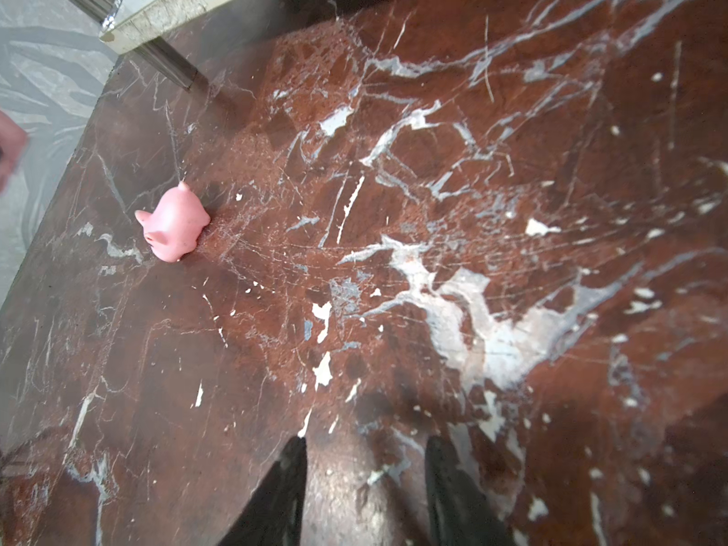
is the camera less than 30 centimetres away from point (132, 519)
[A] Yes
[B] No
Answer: [A] Yes
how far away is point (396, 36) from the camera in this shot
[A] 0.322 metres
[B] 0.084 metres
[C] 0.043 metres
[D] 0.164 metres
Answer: [D] 0.164 metres
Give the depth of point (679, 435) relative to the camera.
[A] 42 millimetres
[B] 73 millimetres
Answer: [B] 73 millimetres
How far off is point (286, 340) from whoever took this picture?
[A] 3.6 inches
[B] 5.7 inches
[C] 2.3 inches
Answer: [B] 5.7 inches
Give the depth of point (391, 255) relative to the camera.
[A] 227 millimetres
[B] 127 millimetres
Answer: [B] 127 millimetres
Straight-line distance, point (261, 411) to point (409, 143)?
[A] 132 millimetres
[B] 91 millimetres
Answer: [A] 132 millimetres
